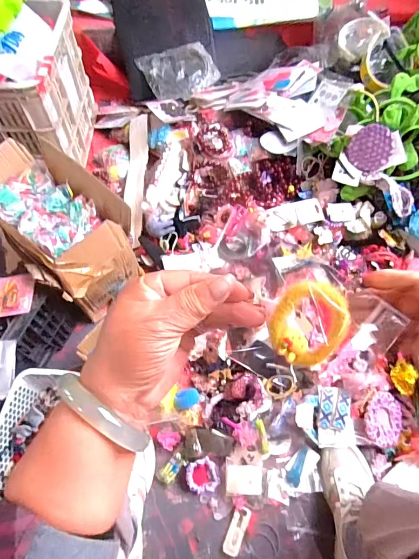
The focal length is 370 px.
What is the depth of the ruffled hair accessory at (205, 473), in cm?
68.6
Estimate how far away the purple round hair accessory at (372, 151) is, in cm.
83.5
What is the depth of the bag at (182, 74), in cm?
106.7
